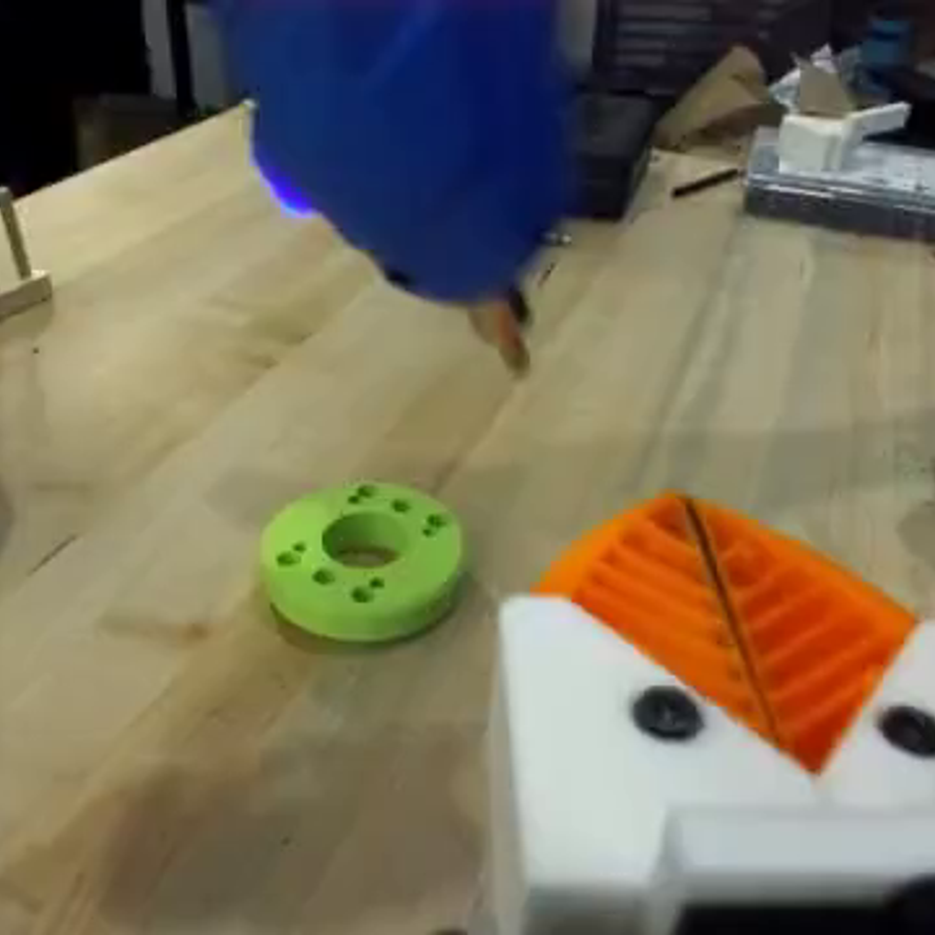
breadth of the green disc at [359, 544]: 8.3 cm.
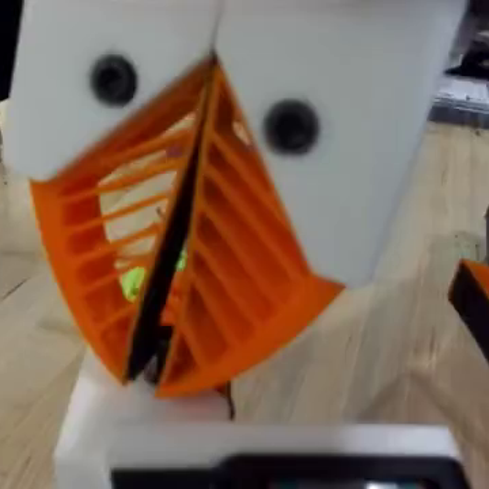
breadth of the small dark screw at [114, 75]: 1.1 cm.
